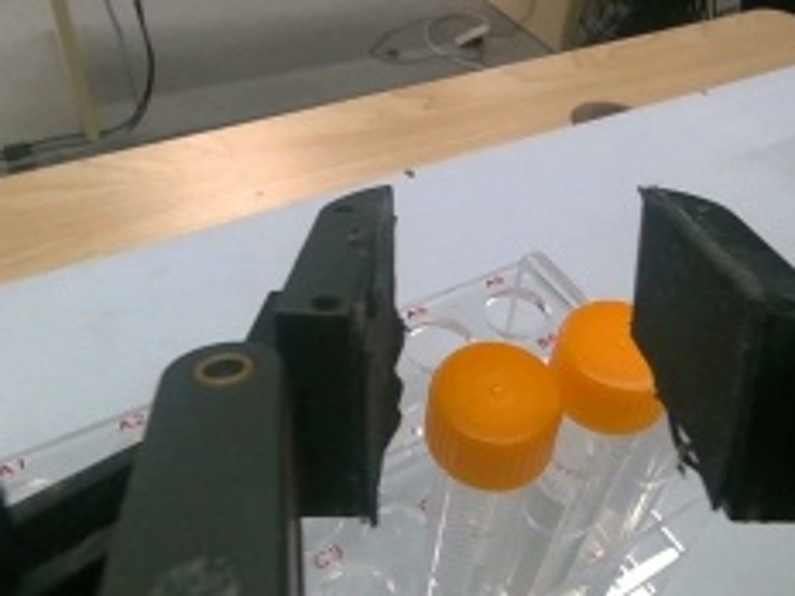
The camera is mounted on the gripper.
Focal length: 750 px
Q: How much jaw opening does the orange cap at (x=495, y=412) require?
A: 2.0 centimetres
